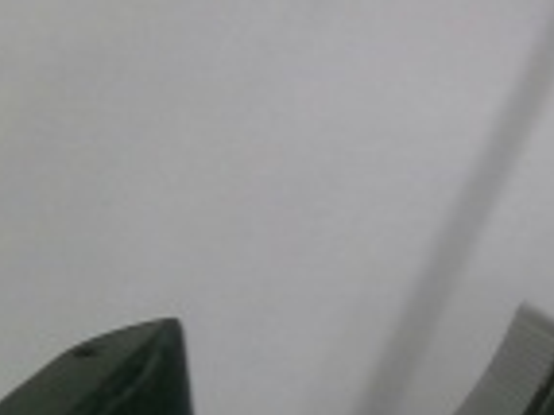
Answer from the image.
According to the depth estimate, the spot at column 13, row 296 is 17.5 cm from the camera.
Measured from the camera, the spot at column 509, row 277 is 16.3 cm away.
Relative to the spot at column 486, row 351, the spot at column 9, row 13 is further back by 4.6 cm.
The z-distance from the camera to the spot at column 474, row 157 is 17.6 cm.
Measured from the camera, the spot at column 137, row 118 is 18.9 cm away.
